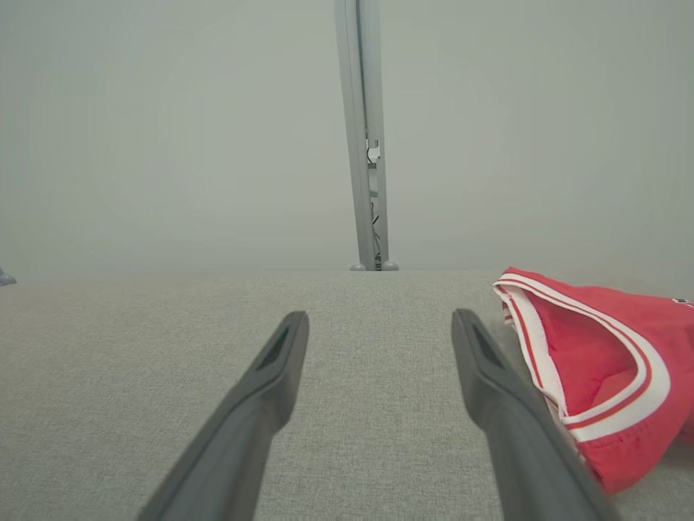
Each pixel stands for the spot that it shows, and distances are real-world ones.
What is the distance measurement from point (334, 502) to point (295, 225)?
0.67 m

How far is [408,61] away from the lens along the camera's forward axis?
2.185ft

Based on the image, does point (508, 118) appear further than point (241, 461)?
Yes

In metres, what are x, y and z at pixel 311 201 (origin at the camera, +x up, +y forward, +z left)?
(0.128, 0.801, 0.079)

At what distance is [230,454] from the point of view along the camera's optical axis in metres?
0.06

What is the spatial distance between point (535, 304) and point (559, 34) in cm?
56.2

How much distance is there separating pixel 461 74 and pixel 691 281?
676 mm

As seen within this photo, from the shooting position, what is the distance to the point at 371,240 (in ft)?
2.69

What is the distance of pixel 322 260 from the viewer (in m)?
0.86

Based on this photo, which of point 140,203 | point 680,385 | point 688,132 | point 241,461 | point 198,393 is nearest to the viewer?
point 241,461

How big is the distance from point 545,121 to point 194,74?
0.68 m

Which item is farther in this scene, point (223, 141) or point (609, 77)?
point (223, 141)

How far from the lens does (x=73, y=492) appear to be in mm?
242

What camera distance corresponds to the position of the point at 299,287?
482mm

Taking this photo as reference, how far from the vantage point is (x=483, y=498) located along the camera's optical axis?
206mm

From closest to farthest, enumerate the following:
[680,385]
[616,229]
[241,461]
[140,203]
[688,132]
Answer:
1. [241,461]
2. [680,385]
3. [688,132]
4. [616,229]
5. [140,203]

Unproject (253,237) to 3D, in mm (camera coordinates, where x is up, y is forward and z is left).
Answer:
(52, 858, 219)

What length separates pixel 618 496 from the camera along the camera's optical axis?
191mm

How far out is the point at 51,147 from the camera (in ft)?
2.75

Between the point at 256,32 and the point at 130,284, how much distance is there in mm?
495

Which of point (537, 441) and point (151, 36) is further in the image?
point (151, 36)

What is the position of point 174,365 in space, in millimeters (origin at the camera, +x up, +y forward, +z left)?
(-102, 351, 168)

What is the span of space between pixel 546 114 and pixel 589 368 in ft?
1.88
